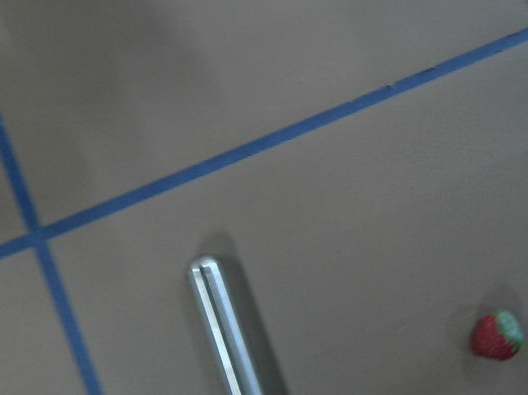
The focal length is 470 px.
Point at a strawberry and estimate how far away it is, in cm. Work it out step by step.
Position in the image: (497, 338)
Opposite edges: (493, 359), (503, 310)
Size in the image = √((503 − 493)² + (359 − 310)²) = 50 px
Actual size ≈ 3.4 cm
Distance = focal length × actual size ÷ size in the image = 470 × 3.4 ÷ 50 = 32.0 cm
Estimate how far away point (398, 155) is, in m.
0.346
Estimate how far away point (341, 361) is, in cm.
32.9
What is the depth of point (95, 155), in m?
0.328
